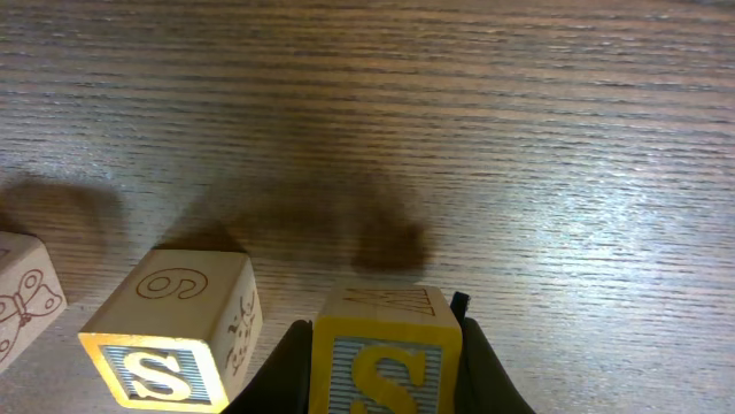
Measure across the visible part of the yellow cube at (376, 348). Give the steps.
Actual size ~ 2.9 cm
Edges: (312, 348), (461, 348)
Size in the image = 461 - 312 = 149 px
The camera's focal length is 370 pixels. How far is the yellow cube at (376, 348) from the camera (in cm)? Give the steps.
Depth = focal length * actual size / size in the image = 370 * 2.9 / 149 = 7.2 cm
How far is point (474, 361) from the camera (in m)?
0.070
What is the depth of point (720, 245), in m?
0.098
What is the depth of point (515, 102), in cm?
8.1
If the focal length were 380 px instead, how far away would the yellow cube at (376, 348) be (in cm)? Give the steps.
Depth = focal length * actual size / size in the image = 380 * 2.9 / 149 = 7.4 cm
